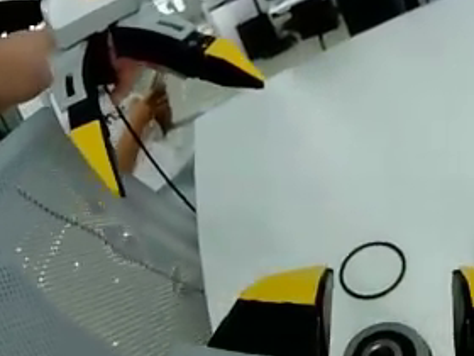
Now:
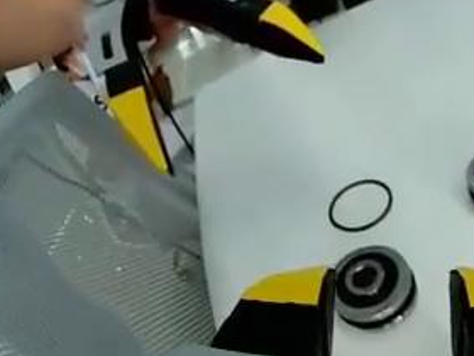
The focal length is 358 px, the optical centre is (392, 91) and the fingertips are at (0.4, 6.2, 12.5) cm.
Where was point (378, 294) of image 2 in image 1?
out of view
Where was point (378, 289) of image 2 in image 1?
out of view
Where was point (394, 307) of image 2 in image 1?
out of view
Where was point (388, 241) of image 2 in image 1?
[403, 314]
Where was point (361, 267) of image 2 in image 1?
[377, 346]
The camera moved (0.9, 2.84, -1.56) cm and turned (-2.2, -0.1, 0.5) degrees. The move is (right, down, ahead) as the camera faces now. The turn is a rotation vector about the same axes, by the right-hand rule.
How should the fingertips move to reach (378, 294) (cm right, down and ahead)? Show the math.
Match in image 1: out of view, so can't triangulate
Depth ≈ 14.0 cm
Right of the camera ≈ -0.6 cm
Down from the camera ≈ 8.9 cm
Offset = (right, down, depth) − fingertips = (-0.6, 8.9, 14.0) − (0.4, 6.2, 12.5) = (-1.0, 2.7, 1.5) cm
Between the fingers? no
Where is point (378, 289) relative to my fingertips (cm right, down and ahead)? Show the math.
Match in image 1: out of view, so can't triangulate
Depth ≈ 14.2 cm
Right of the camera ≈ -0.6 cm
Down from the camera ≈ 8.7 cm
Offset = (right, down, depth) − fingertips = (-0.6, 8.7, 14.2) − (0.4, 6.2, 12.5) = (-1.0, 2.5, 1.7) cm
Between the fingers? no
